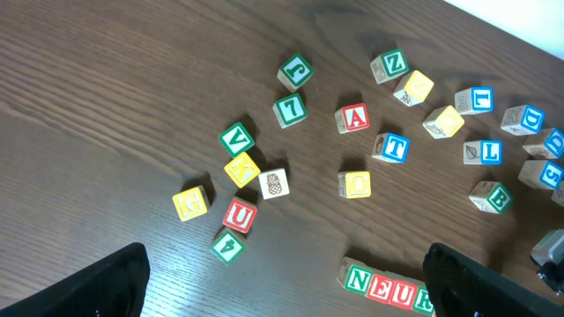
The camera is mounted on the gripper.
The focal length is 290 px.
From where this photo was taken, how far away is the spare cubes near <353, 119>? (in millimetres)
339 mm
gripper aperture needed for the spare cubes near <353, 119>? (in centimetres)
3.8 cm
